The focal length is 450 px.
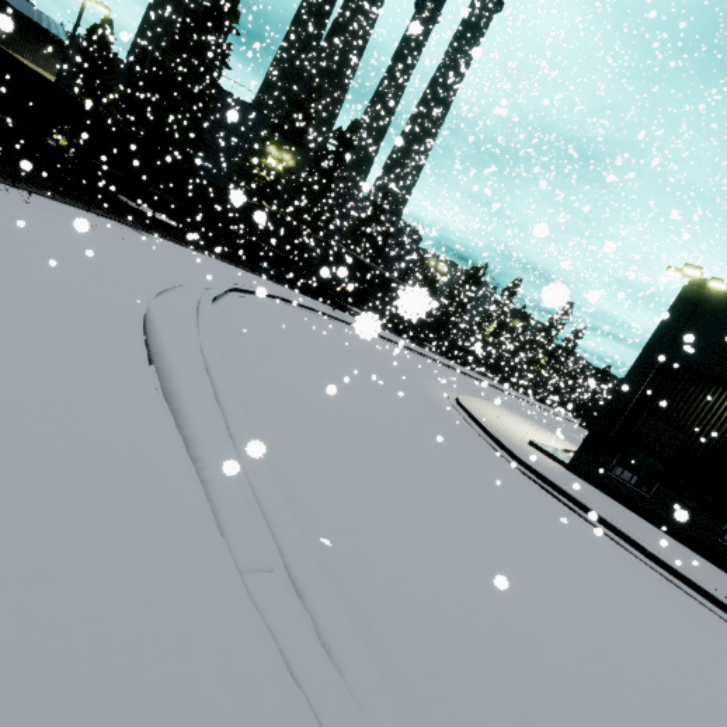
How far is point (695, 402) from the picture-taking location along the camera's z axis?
1520cm

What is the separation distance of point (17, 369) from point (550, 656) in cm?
651

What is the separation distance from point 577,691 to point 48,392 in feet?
20.3

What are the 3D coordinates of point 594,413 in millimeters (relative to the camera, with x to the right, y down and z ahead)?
(19661, 4354, 38864)

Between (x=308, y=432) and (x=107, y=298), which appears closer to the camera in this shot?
(x=308, y=432)

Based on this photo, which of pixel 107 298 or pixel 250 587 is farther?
pixel 107 298

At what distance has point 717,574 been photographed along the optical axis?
1265cm

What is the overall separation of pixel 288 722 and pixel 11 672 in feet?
4.67

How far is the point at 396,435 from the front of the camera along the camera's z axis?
10.6m

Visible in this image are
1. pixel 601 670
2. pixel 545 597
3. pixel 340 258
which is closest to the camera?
pixel 601 670

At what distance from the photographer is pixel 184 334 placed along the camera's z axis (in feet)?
28.8

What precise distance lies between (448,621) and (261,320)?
13.5 meters

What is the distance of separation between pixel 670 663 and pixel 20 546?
8089mm

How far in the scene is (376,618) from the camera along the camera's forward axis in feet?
13.4

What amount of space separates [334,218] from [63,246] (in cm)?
4243

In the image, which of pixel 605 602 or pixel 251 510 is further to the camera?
pixel 605 602

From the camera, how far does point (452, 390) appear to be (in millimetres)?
26606

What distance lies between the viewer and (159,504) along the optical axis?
3.63 meters

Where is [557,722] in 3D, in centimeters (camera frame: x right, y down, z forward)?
(176, 327, 400)

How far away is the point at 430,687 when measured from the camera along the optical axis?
362 centimetres

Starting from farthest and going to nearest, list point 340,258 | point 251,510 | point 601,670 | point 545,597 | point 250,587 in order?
point 340,258
point 545,597
point 601,670
point 251,510
point 250,587

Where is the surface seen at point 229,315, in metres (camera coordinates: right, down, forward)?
(-4.34, -1.53, 14.42)

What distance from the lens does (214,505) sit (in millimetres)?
3956
